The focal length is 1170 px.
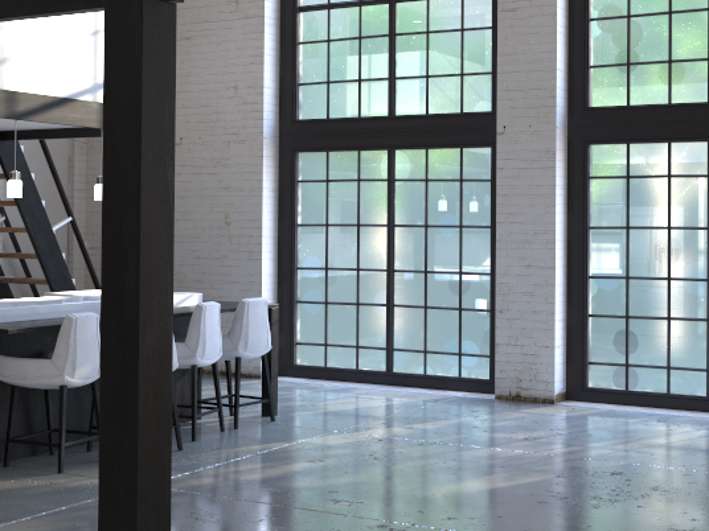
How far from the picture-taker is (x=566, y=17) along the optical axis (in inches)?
390

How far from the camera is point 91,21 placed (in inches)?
345

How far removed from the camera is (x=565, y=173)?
9.94m

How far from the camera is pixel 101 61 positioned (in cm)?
886

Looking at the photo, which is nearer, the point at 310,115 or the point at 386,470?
the point at 386,470

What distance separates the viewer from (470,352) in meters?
10.6

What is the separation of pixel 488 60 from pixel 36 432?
17.0 feet

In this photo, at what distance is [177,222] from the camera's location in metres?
11.9

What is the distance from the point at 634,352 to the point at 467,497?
12.3ft

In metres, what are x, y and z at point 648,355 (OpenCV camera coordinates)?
(2.45, 0.75, 9.71)

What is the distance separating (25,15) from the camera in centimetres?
403

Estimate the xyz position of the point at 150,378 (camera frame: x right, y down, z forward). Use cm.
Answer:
(-63, 35, 368)

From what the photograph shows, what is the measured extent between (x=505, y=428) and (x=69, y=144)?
20.0 feet

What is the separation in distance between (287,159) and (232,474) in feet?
16.3

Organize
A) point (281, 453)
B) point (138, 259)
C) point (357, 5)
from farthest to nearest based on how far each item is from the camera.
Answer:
point (357, 5), point (281, 453), point (138, 259)

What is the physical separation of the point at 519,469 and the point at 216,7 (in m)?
6.28

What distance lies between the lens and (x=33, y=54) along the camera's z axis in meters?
8.30

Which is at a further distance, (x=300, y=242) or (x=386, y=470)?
(x=300, y=242)

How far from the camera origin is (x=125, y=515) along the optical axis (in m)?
3.67

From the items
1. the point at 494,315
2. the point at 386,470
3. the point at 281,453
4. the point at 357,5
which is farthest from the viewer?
the point at 357,5

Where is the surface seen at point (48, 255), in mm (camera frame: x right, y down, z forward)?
(-2784, -97, 10859)

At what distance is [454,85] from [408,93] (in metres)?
0.49

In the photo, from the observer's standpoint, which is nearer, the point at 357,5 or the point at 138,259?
the point at 138,259
